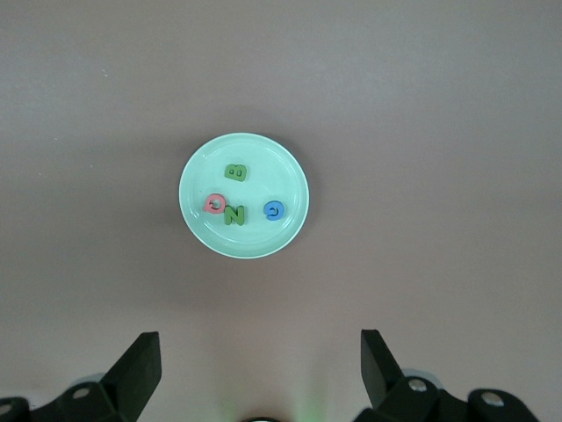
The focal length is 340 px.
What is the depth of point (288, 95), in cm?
49.6
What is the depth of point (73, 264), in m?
0.58
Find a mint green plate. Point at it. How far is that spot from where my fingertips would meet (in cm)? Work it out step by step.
Where the fingertips would meet: at (260, 336), depth ≈ 16.4 cm
Mint green plate: at (274, 175), depth ≈ 52.8 cm
Forward = object depth - fingertip depth = 52.8 - 16.4 = 36.4 cm
Right of the fingertips ≈ -0.2 cm
Down from the fingertips ≈ -11.7 cm
Straight-line distance = √(forward² + right² + down²) = √(36.4² + (-0.2)² + (-11.7)²) = 38.2 cm
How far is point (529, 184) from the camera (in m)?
0.53
